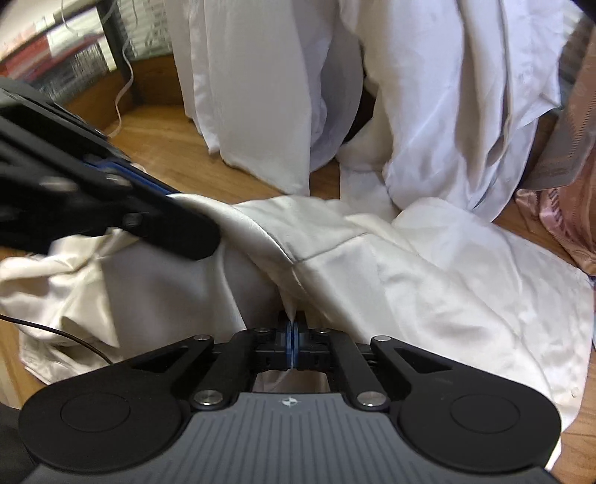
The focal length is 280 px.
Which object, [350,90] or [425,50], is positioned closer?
[425,50]

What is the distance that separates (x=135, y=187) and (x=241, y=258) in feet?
0.176

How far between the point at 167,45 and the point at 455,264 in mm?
640

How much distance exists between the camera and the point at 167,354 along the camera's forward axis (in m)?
0.072

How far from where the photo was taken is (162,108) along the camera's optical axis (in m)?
0.540

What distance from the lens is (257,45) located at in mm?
227

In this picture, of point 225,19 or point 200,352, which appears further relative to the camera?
point 225,19

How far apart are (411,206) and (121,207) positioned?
260mm

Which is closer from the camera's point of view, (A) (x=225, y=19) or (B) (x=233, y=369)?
(B) (x=233, y=369)

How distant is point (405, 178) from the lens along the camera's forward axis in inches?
11.75

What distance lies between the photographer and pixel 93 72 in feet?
1.463

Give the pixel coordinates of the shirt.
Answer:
(409,279)

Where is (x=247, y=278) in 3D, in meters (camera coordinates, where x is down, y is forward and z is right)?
(0.012, 0.119, -0.020)

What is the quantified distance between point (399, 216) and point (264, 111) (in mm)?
187

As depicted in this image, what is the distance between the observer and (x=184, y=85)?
0.404 m

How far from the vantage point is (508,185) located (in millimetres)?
251

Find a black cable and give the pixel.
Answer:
(56, 331)

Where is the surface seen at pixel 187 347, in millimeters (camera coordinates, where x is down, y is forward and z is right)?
(30, 79, -33)

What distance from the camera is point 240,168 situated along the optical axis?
14.32 inches
